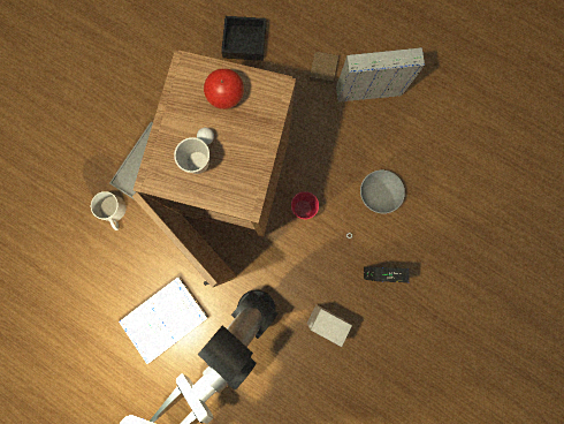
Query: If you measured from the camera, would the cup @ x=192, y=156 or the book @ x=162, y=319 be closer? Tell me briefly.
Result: The cup, by the look of it.
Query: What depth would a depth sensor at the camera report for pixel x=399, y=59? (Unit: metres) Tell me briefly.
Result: Somewhere near 1.40 metres.
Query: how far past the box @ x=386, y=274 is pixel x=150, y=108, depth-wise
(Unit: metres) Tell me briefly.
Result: 0.22 metres, approximately.
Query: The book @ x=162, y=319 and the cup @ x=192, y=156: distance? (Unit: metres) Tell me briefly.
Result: Looks like 0.68 metres.
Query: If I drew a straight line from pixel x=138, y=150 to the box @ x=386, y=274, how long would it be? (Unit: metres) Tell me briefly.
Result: Close to 0.85 metres.
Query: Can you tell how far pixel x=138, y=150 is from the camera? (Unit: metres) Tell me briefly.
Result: 1.62 metres or so.
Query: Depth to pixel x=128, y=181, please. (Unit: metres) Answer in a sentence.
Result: Pixel x=128, y=181 sits about 1.61 metres away.
